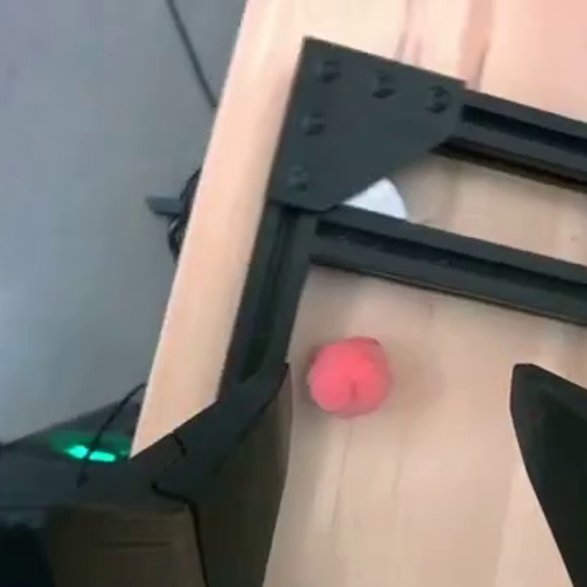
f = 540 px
<question>The pink ball is on the left or the right of the end effector?</question>
<answer>left</answer>
<question>What is the forward (approach-axis) distance from the jaw tips to the pink ball? A rough figure will do.</question>
<answer>68 millimetres</answer>
